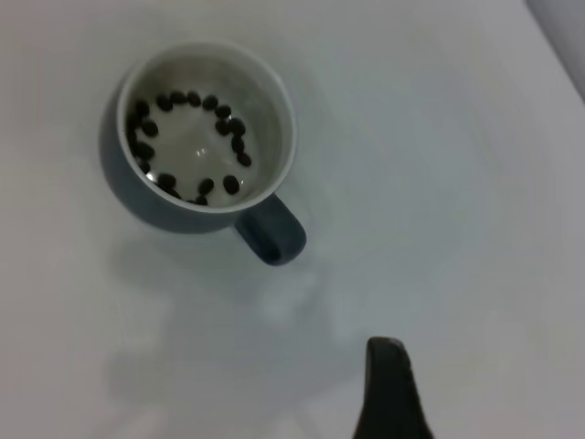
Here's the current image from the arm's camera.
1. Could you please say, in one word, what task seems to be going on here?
Grasping
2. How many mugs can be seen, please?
Just one
3. Can you estimate how far the cup at (137, 205) is from point (26, 109)?
79 millimeters
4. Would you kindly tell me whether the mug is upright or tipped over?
The mug is upright.
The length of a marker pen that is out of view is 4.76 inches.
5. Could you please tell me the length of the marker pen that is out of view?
The marker pen is 4.76 inches long.
6. Which is nearer in depth, point (471, 136) or point (115, 50)?
Point (115, 50)
